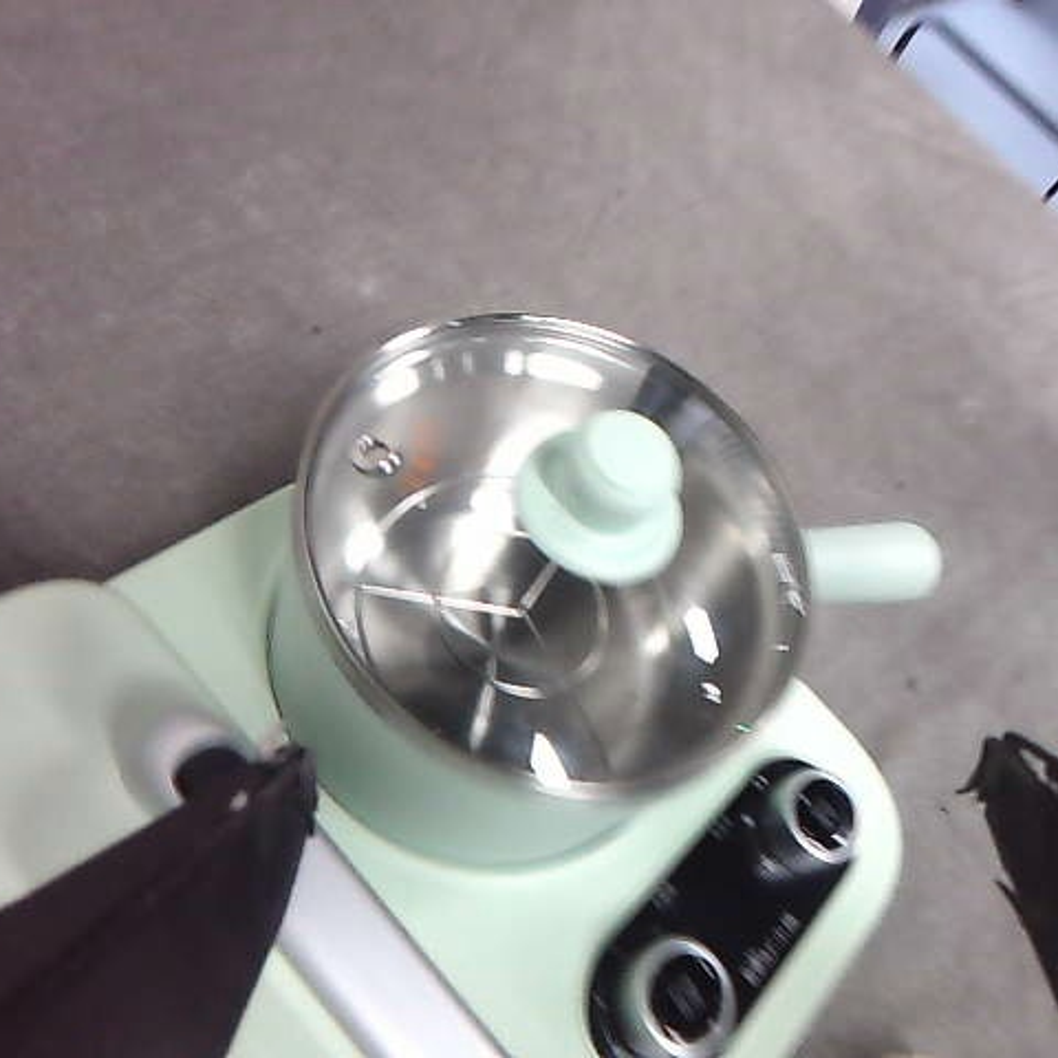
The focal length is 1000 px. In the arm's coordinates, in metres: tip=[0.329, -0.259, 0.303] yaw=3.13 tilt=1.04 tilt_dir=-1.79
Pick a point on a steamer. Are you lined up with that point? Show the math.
Steamer: at (373, 752)
Going straight down, the gripper lands at: (444, 1016)
Error right in the image ≈ -0.027 m
Error up in the image ≈ 0.064 m
Image right, in the arm's axes = (cos(yaw), sin(yaw)) = (cos(3.13), sin(3.13)) = (-1.000, 0.012)
Image up, in the arm's axes = (-sin(yaw), cos(yaw)) = (-0.012, -1.000)
Move = error right · image right + error up · image up = -0.027 · (-1.000, 0.012) + 0.064 · (-0.012, -1.000) = (0.026, -0.064) m
New position = tip + move = (0.329, -0.259) + (0.026, -0.064) = (0.355, -0.323) m
Distance to move = √(0.026² + (-0.064)²) = 0.069 m
Lined up (within 0.02 m)? 0.069 ≥ 0.02, so no
